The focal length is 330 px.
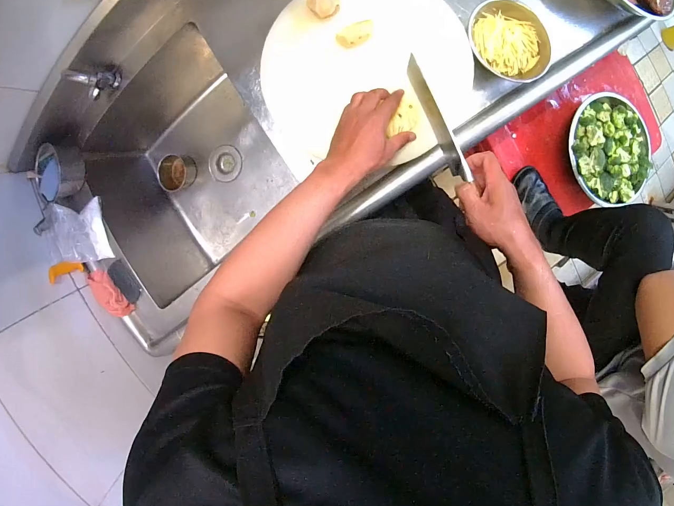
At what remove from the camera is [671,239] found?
0.33 m

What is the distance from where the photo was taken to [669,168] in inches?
42.60

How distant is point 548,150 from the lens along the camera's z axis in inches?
29.51

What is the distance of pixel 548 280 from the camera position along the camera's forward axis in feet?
1.16

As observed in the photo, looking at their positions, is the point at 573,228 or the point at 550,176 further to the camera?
the point at 550,176

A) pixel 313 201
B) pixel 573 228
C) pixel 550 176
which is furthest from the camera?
pixel 550 176

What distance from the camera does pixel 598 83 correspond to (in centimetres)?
66.4

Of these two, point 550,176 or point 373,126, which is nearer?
point 373,126

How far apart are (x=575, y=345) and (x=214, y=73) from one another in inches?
43.50

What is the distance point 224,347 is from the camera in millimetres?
306

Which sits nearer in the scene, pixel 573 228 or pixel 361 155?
pixel 361 155

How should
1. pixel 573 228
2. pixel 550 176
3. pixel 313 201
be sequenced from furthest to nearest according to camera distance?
pixel 550 176, pixel 573 228, pixel 313 201

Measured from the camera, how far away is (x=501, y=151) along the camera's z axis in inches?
30.82

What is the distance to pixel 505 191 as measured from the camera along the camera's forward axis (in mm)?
366

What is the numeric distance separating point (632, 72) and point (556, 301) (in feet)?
3.19

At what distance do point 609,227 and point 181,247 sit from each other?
3.735ft

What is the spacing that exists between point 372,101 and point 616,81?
91.9cm

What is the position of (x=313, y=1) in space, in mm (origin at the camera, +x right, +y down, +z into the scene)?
(-51, -398, 410)

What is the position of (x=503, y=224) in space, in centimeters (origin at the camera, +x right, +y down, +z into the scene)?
(20.1, -3.0, 35.7)

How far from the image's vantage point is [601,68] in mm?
638

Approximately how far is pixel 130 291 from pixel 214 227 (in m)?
0.39

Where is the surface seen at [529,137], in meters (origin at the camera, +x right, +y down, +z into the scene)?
(0.538, -0.314, 0.758)

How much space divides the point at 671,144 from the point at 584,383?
6.315ft
